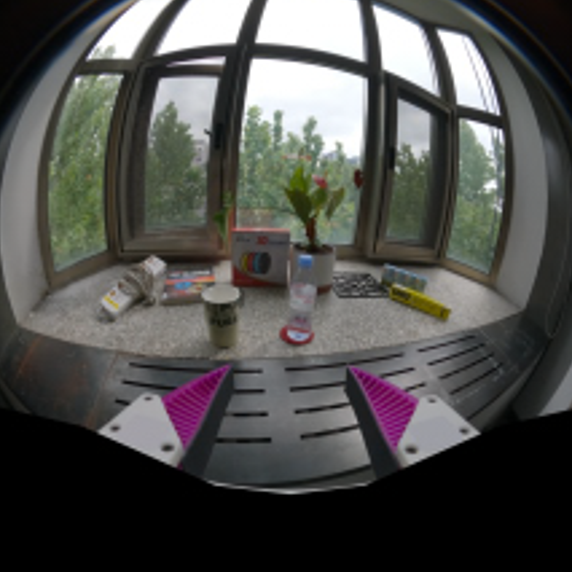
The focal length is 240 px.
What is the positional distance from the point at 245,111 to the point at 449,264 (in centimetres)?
151.5

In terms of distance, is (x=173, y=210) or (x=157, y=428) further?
(x=173, y=210)

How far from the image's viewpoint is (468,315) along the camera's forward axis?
2.438ft

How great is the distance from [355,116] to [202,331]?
1221 millimetres

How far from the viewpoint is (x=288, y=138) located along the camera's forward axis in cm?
96.7

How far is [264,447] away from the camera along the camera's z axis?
1.065ft

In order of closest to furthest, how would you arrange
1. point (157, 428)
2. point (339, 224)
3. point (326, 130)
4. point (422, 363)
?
point (157, 428), point (422, 363), point (326, 130), point (339, 224)

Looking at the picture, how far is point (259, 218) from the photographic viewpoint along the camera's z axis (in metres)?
1.115

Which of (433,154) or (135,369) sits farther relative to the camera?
(433,154)

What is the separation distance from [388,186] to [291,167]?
49.3 centimetres

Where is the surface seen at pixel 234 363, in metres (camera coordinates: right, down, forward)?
(-0.116, 0.177, 0.505)

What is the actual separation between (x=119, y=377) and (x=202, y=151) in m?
0.978

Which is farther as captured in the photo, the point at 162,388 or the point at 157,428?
the point at 162,388

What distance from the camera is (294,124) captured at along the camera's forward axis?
939 mm

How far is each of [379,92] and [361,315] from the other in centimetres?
113.7

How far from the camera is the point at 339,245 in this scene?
1240 millimetres

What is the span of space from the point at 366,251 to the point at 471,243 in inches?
30.64

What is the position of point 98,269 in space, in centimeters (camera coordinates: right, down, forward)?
(-97.8, -7.7, 91.8)

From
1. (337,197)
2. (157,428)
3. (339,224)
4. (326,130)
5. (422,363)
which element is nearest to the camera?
(157,428)

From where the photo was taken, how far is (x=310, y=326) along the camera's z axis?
58.9cm

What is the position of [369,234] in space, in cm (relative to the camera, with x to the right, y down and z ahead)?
(44.3, -27.1, 117.7)

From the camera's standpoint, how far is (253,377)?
473 millimetres

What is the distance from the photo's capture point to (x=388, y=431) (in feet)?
0.257
